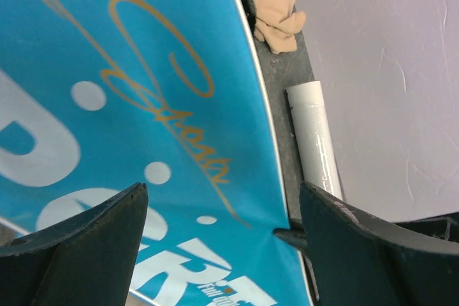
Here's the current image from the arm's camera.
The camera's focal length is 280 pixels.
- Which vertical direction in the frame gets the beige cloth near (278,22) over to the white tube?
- Down.
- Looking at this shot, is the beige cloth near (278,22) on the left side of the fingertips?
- No.
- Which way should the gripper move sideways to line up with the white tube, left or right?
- Right.
